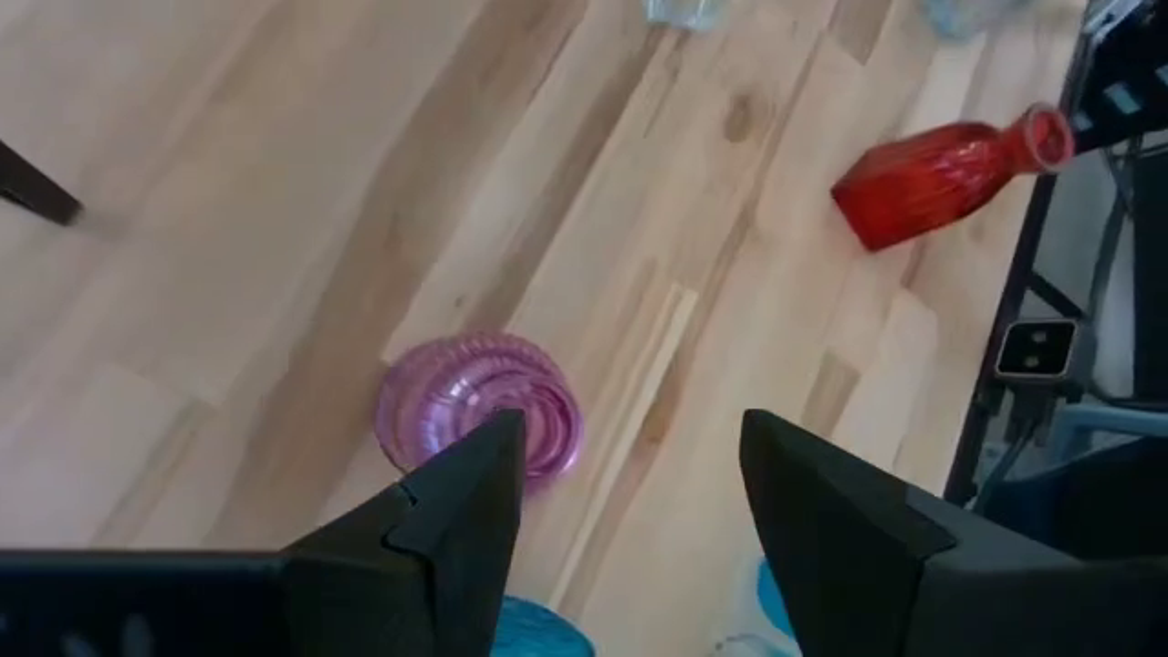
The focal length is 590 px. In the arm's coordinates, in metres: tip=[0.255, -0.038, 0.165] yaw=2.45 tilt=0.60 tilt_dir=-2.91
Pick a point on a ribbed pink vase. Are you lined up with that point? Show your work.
Ribbed pink vase: pixel (460, 382)
Going straight down, the gripper lands at: (461, 418)
Gap right in the picture ~ -0.014 m
Gap up in the picture ~ 0.015 m
Picture right, in the arm's axes = (cos(yaw), sin(yaw)) = (cos(2.45), sin(2.45)) = (-0.770, 0.638)
Picture up, in the arm's axes = (-sin(yaw), cos(yaw)) = (-0.638, -0.770)
Move = gap right * picture right + gap up * picture up = -0.014 * (-0.770, 0.638) + 0.015 * (-0.638, -0.770) = (0.001, -0.020) m
Goal = tip + move = (0.255, -0.038) + (0.001, -0.020) = (0.256, -0.058) m
Distance to move = sqrt(0.001**2 + (-0.020)**2) = 0.02002 m
Lined up (within 0.02 m)? 0.02002 >= 0.02, so no
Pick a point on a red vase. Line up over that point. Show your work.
Red vase: pixel (918, 183)
Going straight down, the gripper lands at: (461, 418)
Gap right in the picture ~ 0.248 m
Gap up in the picture ~ 0.133 m
Picture right, in the arm's axes = (cos(yaw), sin(yaw)) = (cos(2.45), sin(2.45)) = (-0.770, 0.638)
Picture up, in the arm's axes = (-sin(yaw), cos(yaw)) = (-0.638, -0.770)
Move = gap right * picture right + gap up * picture up = 0.248 * (-0.770, 0.638) + 0.133 * (-0.638, -0.770) = (-0.276, 0.056) m
Goal = tip + move = (0.255, -0.038) + (-0.276, 0.056) = (-0.021, 0.018) m
Distance to move = sqrt((-0.276)**2 + 0.056**2) = 0.282 m
Lined up before moving (within 0.02 m)? 0.282 >= 0.02, so no
